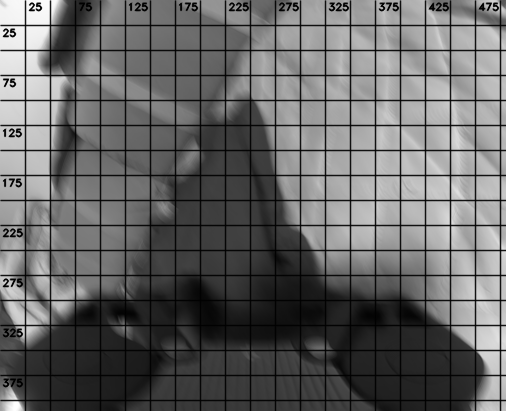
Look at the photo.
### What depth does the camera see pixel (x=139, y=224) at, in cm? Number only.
59.8

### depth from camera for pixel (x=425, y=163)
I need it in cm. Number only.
9.9

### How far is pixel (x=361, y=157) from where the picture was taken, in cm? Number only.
13.2

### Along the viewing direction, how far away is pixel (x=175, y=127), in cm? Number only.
44.6

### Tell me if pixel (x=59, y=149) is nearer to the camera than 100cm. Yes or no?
yes

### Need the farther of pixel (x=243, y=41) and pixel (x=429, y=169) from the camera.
pixel (x=243, y=41)

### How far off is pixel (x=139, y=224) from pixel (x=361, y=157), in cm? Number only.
59.7

